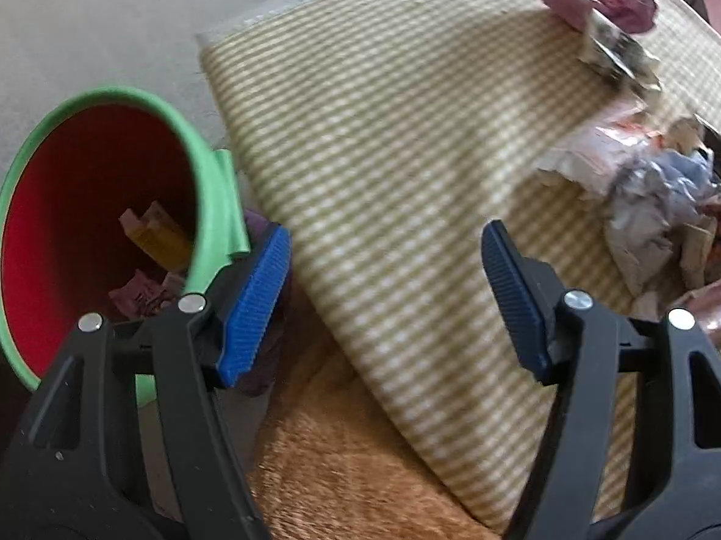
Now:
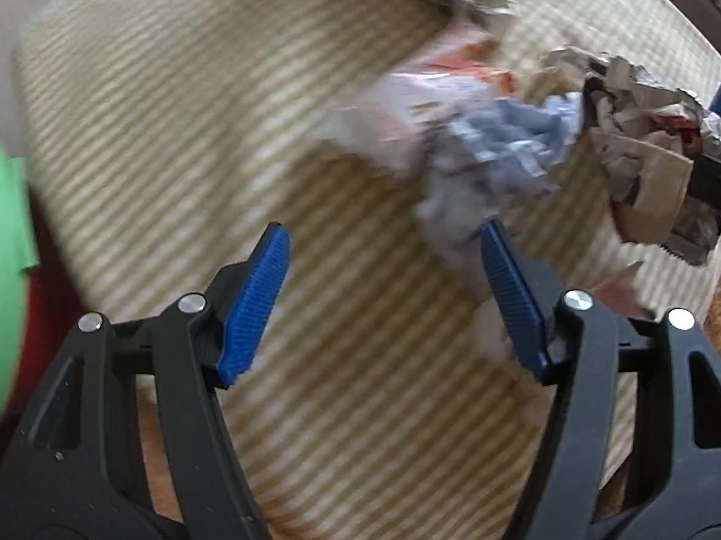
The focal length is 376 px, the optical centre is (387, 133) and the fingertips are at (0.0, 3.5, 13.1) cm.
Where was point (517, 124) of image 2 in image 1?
[676, 167]
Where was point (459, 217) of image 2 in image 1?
[642, 228]
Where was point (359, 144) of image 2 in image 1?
[577, 175]
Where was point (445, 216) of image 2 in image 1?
[631, 228]
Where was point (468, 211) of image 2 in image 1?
[649, 224]
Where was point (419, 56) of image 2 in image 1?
[607, 116]
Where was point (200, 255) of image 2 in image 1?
[440, 251]
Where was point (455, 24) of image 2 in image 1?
[625, 94]
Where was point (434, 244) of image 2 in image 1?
[614, 250]
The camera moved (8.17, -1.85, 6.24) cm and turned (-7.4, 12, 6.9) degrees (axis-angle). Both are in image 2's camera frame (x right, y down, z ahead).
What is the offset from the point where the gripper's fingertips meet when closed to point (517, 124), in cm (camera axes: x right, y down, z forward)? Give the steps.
Same point in image 1: (676, 167)
Lens distortion: too large to triangulate
Depth by eye ≈ 14.3 cm
Right of the camera ≈ 5.2 cm
Down from the camera ≈ -0.3 cm
From the fingertips = (right, down, depth) - fingertips = (5.2, -0.3, 14.3) - (0.0, 3.5, 13.1) = (5.2, -3.8, 1.2) cm
Would the fingertips close on that exact spot? no
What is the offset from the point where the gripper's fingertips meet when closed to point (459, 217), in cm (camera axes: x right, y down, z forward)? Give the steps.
Same point in image 1: (642, 228)
Lens distortion: too large to triangulate
Depth by eye ≈ 14.2 cm
Right of the camera ≈ 2.8 cm
Down from the camera ≈ 3.3 cm
From the fingertips = (right, down, depth) - fingertips = (2.8, 3.3, 14.2) - (0.0, 3.5, 13.1) = (2.8, -0.2, 1.1) cm
Would the fingertips close on that exact spot? maybe
